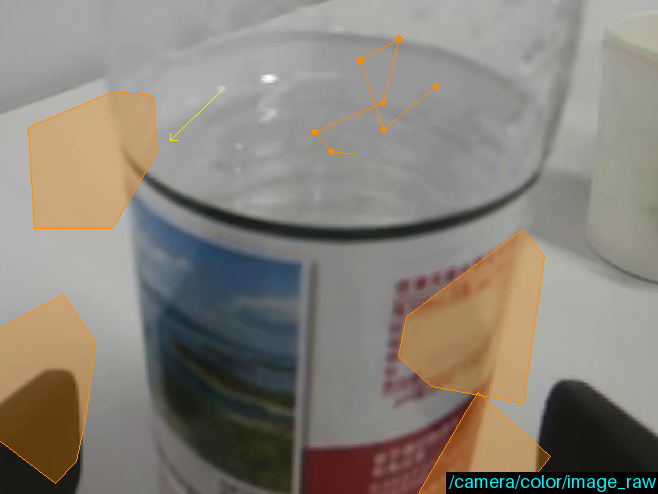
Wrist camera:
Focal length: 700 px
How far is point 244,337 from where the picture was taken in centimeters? Approximately 8.9cm.
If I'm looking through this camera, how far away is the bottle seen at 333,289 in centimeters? Approximately 8.4cm.
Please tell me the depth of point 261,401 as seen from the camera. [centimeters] Approximately 9.4cm.
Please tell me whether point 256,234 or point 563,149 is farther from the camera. Point 563,149.
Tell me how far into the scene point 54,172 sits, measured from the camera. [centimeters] Approximately 32.2cm.
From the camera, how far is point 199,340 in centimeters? Approximately 9.4cm.
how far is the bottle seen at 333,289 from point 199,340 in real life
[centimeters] Approximately 2.2cm.
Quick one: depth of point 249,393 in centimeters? Approximately 9.4cm.
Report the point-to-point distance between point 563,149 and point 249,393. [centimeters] Approximately 30.6cm.
